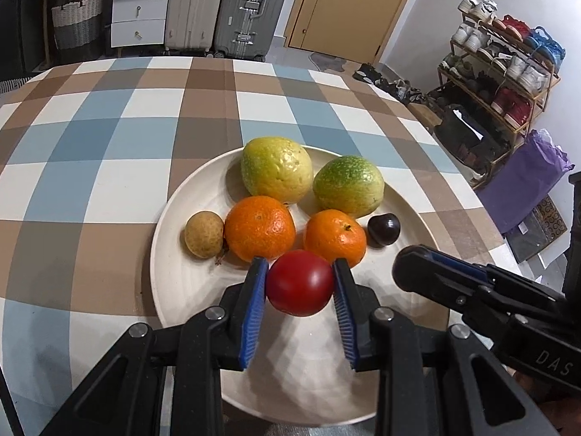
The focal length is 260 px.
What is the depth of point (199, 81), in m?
0.293
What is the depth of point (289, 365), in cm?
12.2
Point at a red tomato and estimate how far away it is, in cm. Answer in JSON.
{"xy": [300, 289], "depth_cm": 10.5}
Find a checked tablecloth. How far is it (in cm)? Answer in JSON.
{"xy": [97, 135], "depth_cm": 18.7}
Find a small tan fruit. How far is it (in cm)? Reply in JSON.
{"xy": [205, 235], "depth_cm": 13.5}
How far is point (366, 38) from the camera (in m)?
1.996
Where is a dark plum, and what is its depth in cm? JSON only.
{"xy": [384, 230], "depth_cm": 18.5}
